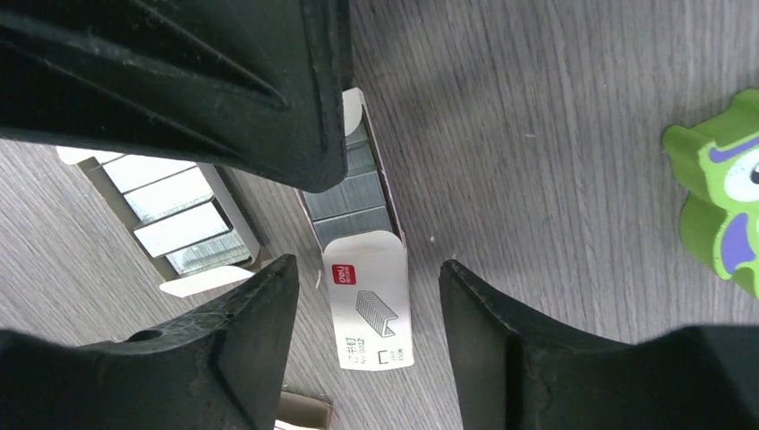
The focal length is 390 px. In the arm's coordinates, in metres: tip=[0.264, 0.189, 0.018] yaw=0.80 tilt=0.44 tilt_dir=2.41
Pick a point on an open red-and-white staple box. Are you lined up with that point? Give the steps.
Open red-and-white staple box: at (358, 206)
Going straight down, the gripper lands at: (367, 266)
Error right in the image ≈ -0.002 m
Error up in the image ≈ 0.028 m
Image right, in the arm's axes = (cos(yaw), sin(yaw)) = (cos(0.80), sin(0.80)) = (0.697, 0.717)
Image up, in the arm's axes = (-sin(yaw), cos(yaw)) = (-0.717, 0.697)
Move = error right × image right + error up × image up = -0.002 × (0.697, 0.717) + 0.028 × (-0.717, 0.697) = (-0.021, 0.018) m
New position = tip + move = (0.264, 0.189) + (-0.021, 0.018) = (0.243, 0.207) m
Length of the move = √((-0.021)² + 0.018²) = 0.028 m
Lined up (within 0.02 m)? 0.028 ≥ 0.02, so no
